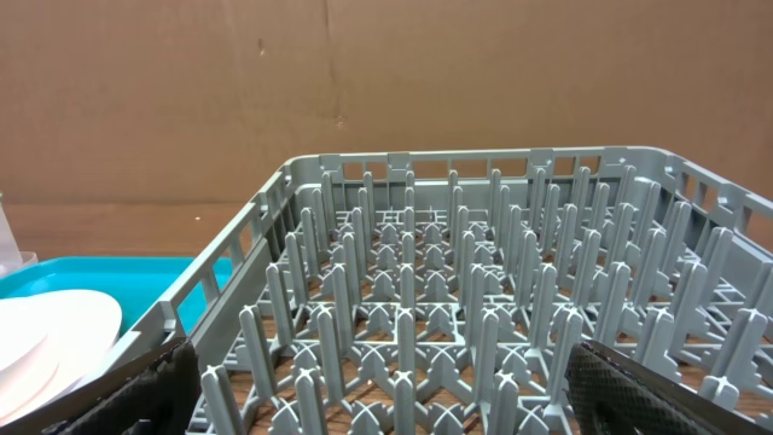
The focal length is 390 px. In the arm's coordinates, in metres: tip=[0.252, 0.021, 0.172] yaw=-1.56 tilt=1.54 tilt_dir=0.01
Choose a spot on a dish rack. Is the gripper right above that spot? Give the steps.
Dish rack: pixel (489, 245)
Going straight down, the gripper lands: below the picture
Offset right in the picture ≈ 0.119 m
Offset up in the picture ≈ 0.336 m
Picture right, in the arm's axes = (cos(yaw), sin(yaw)) = (cos(-1.56), sin(-1.56)) = (0.011, -1.000)
Picture up, in the arm's axes = (-sin(yaw), cos(yaw)) = (1.000, 0.011)
Move = offset right · picture right + offset up · picture up = 0.119 · (0.011, -1.000) + 0.336 · (1.000, 0.011) = (0.337, -0.115) m
New position = tip + move = (0.252, 0.021) + (0.337, -0.115) = (0.589, -0.094) m
Distance to move = √(0.337² + (-0.115)²) = 0.356 m
Lined up (within 0.02 m)? 0.356 ≥ 0.02, so no
